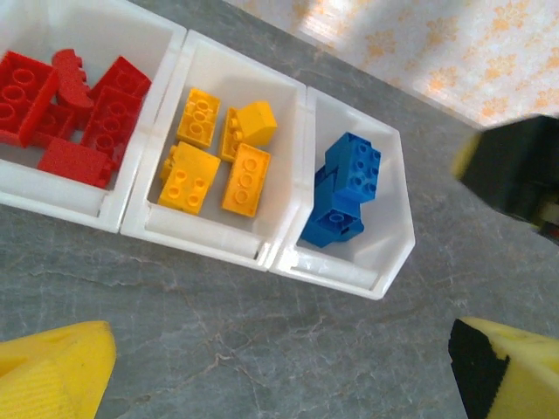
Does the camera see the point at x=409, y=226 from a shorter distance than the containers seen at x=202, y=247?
No
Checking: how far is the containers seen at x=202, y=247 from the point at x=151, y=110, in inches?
Around 4.2 inches
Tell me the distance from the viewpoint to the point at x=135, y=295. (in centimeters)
Around 26.0 centimeters
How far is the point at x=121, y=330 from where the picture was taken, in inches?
Around 9.6 inches
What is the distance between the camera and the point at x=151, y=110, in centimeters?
Around 24.4 centimeters
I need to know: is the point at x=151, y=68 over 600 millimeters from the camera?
No
